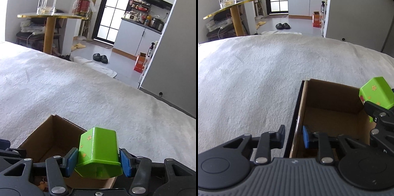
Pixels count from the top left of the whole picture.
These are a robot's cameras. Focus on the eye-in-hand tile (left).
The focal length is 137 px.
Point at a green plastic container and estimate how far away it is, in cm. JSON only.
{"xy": [99, 144], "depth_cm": 13.0}
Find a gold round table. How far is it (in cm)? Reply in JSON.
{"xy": [49, 16], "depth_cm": 60.3}
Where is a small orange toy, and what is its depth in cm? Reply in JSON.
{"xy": [42, 184], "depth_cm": 20.4}
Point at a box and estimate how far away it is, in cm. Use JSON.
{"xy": [59, 133], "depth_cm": 26.3}
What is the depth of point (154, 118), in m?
0.488
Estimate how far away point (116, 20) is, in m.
2.370
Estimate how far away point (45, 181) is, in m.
0.209
